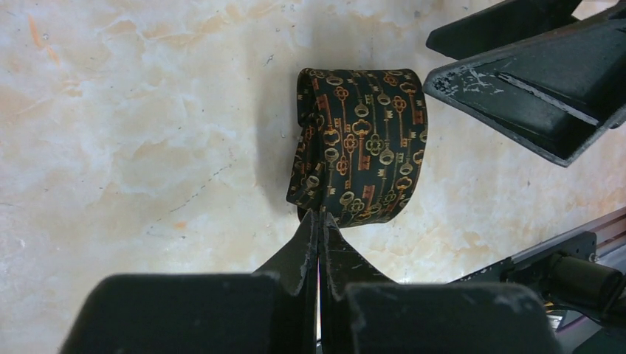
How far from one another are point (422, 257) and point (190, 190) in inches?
8.89

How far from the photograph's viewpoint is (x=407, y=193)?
0.214 metres

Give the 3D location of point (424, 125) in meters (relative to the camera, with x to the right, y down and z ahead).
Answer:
(0.068, -0.033, 0.203)

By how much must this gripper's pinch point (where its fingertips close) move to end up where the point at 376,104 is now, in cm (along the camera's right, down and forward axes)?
(3.6, -6.4, 4.5)

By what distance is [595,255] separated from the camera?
0.449m

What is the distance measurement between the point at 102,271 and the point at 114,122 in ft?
0.296

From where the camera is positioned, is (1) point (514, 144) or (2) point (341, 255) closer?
(2) point (341, 255)

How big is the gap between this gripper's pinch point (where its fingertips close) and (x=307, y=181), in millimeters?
48

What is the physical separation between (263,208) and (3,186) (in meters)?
0.143

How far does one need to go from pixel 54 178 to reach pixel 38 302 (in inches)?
2.85

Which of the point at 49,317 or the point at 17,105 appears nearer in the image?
the point at 17,105

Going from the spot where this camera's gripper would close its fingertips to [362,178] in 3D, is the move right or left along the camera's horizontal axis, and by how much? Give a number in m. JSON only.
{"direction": "right", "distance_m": 0.027}

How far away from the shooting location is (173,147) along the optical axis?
0.655 ft

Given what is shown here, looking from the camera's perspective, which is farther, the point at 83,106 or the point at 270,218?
the point at 270,218

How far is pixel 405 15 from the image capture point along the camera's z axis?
261 millimetres

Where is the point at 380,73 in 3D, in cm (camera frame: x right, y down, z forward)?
(4.1, -6.8, 20.8)

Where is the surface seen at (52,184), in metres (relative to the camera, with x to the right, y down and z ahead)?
(-0.148, 0.004, 0.175)

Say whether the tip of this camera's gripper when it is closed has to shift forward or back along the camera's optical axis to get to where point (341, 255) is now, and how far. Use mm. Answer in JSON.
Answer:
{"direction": "back", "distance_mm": 57}

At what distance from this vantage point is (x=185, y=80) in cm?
19.7

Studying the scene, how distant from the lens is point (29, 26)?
0.161m

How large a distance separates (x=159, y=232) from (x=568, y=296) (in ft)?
1.474

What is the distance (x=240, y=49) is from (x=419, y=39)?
156 mm

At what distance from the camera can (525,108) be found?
0.520ft

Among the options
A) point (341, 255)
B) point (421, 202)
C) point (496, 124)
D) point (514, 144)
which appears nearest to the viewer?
point (341, 255)

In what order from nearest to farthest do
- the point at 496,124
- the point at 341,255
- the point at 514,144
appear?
the point at 341,255, the point at 496,124, the point at 514,144

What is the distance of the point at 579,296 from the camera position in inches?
14.38

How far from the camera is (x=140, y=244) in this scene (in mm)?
200
